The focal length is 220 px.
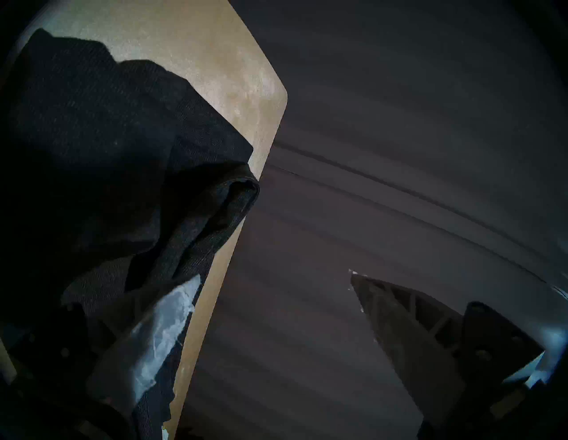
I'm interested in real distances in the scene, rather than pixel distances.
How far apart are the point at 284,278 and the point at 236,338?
390 mm

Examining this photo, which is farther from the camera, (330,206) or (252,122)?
(330,206)

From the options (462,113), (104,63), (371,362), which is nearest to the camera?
(104,63)

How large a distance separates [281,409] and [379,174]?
112.2 centimetres

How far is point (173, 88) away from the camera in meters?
0.121

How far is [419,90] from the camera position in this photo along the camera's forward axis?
65.3cm

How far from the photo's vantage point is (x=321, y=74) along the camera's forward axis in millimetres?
749

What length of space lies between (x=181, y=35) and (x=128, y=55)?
0.144 ft

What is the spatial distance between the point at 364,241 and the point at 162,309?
779 mm

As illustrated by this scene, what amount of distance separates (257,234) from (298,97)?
1.833 feet

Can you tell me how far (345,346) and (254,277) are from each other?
1.514ft

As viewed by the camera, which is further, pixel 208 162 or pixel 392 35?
pixel 392 35

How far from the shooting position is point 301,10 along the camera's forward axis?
2.432 ft

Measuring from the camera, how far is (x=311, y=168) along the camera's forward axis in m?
0.796

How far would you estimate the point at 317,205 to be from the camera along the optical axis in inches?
31.78

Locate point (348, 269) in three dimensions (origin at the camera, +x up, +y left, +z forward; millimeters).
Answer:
(-191, -258, 794)

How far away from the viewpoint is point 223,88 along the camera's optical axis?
0.622ft

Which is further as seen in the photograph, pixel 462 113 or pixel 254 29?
pixel 254 29

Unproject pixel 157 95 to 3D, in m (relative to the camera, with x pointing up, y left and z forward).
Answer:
(0.071, 0.070, 0.113)

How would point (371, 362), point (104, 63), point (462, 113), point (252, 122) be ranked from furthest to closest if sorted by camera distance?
point (371, 362)
point (462, 113)
point (252, 122)
point (104, 63)

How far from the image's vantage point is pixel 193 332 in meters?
0.334

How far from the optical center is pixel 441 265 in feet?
2.281

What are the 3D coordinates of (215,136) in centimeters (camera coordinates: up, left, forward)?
(7.3, 5.8, 18.9)
